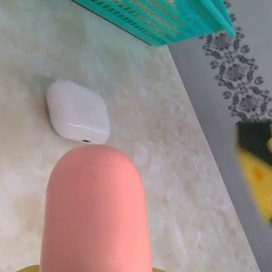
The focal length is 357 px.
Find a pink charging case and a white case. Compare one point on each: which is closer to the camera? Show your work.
Pink charging case: at (96, 228), depth ≈ 6.1 cm
White case: at (78, 113), depth ≈ 25.2 cm
Comparison: 6.1 < 25.2
Answer: pink charging case
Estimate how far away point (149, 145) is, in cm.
38.4
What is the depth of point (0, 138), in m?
0.209
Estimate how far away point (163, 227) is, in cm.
34.0
